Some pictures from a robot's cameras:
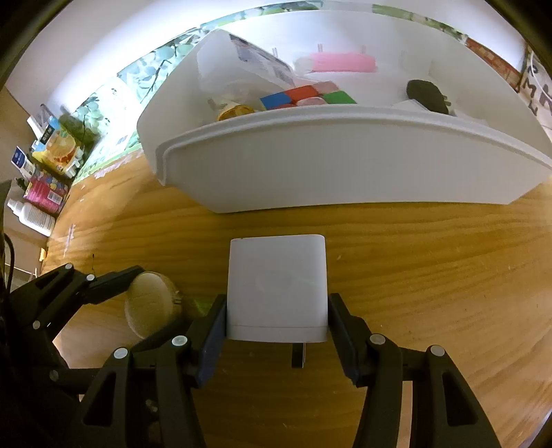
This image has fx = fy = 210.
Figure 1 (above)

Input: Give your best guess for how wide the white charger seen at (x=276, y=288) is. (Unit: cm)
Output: 5
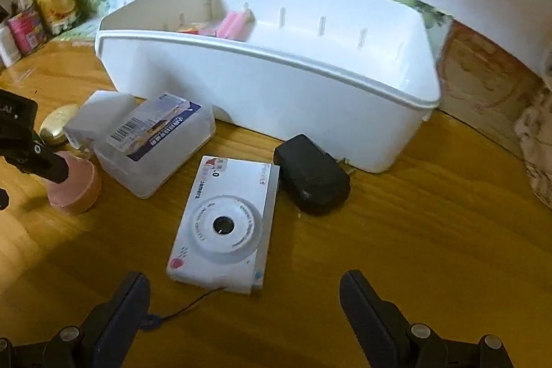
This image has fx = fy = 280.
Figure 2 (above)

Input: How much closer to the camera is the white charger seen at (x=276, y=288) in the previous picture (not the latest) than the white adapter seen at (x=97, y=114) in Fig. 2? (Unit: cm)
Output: 11
